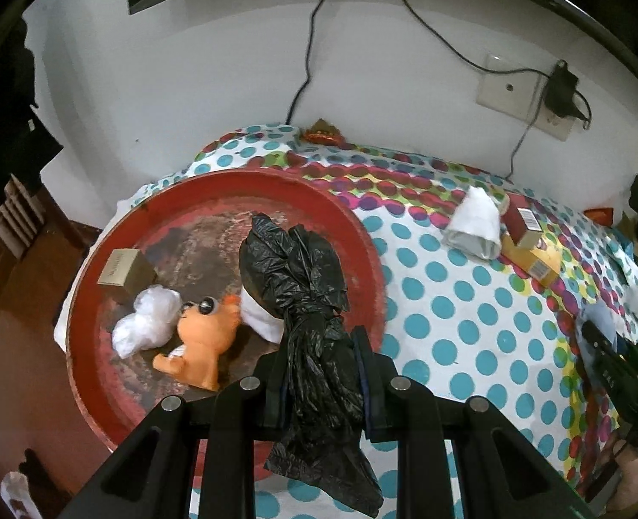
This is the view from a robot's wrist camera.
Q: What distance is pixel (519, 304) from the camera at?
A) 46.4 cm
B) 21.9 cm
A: B)
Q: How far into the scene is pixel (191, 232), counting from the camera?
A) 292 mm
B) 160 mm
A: A)
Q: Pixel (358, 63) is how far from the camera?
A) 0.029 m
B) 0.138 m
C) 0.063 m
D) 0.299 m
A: D)
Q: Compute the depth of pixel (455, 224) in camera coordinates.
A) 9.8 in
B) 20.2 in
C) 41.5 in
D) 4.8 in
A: A)
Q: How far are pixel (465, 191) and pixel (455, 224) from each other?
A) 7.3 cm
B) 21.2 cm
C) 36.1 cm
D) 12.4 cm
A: D)
